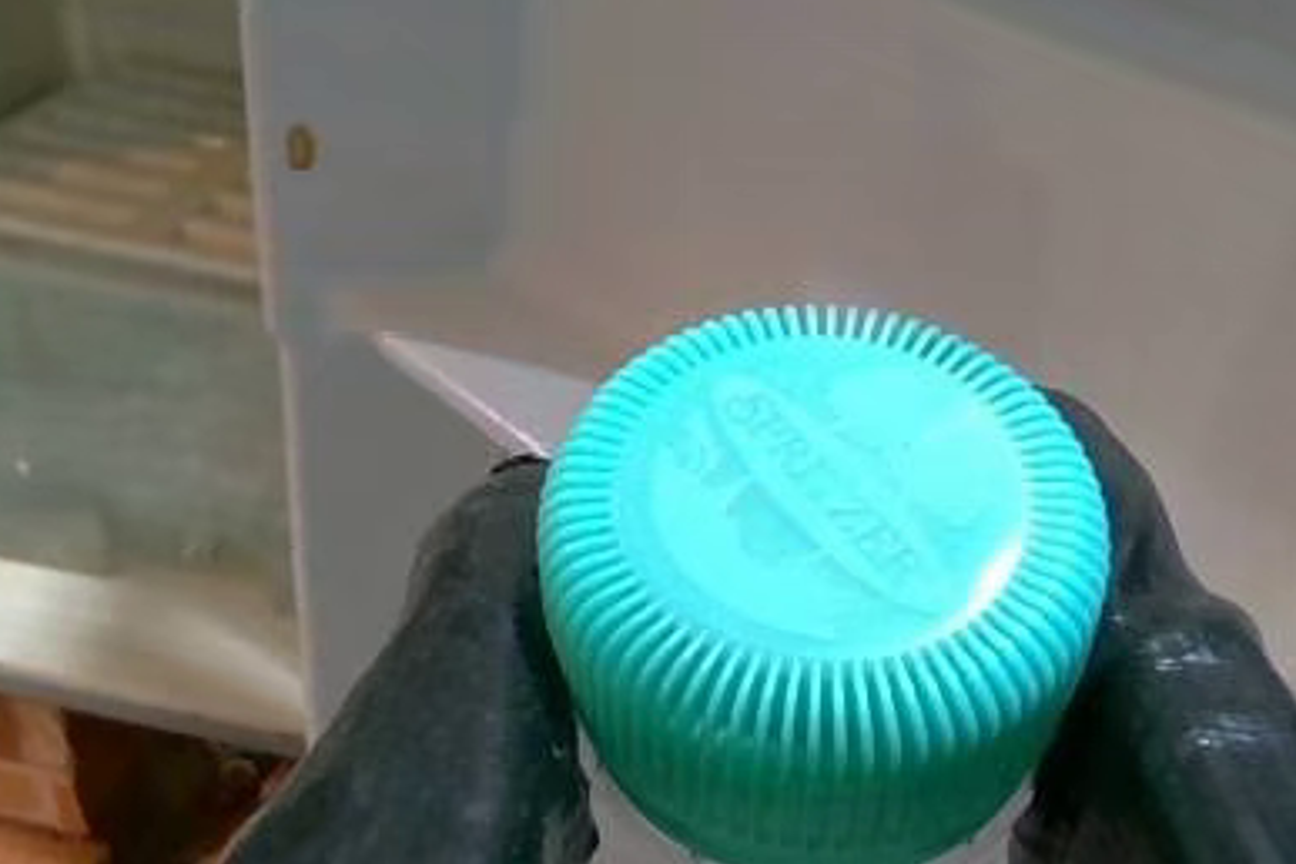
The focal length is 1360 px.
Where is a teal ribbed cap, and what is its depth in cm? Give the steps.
Position in the image: (822, 544)
Endpoints: (544, 594), (1103, 594)
Span in pixels = 1103 − 544 = 559 px
Physical span ≈ 3.0 cm
Distance from the camera = focal length × physical span ÷ span in pixels = 1360 × 3.0 ÷ 559 = 7.3 cm
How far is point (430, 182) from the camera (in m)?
0.444
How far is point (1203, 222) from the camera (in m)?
0.288
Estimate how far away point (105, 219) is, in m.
0.745
